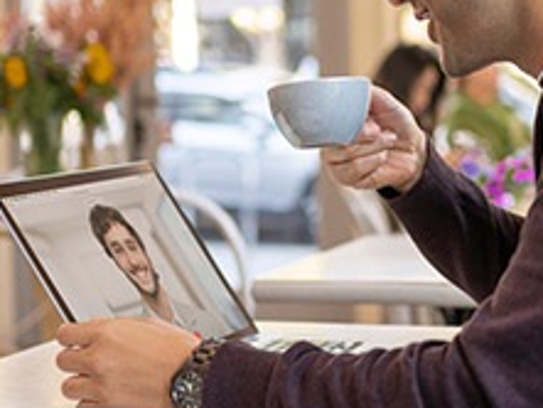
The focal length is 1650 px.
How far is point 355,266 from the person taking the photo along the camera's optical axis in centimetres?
311

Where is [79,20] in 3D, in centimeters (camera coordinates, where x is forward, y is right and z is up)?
(519, -60, 57)

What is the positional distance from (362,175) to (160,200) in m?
0.25

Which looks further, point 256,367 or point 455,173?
point 455,173

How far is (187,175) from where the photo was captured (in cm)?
689

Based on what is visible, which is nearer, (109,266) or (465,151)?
(109,266)

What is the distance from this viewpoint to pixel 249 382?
1.48m

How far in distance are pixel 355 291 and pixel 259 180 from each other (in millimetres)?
4120

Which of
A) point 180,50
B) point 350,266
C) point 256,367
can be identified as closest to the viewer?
point 256,367

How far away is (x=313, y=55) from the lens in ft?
21.1

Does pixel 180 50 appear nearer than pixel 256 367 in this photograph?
No

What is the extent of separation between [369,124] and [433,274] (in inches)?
45.8

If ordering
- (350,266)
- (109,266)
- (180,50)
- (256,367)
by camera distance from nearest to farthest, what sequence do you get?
(256,367) → (109,266) → (350,266) → (180,50)

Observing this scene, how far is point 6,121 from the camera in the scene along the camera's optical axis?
5.27 metres

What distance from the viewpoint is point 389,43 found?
6.16m

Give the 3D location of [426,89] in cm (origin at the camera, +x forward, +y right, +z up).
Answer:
(522, 49, 36)

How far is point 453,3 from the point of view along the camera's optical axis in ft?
5.14

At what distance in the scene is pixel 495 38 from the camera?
61.7 inches

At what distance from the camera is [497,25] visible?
1561 millimetres

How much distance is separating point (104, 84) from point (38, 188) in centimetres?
350

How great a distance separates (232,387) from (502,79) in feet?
14.8

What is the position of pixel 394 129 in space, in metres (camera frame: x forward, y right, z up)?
(1.82, 0.14, 0.08)

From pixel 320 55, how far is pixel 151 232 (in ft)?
15.0
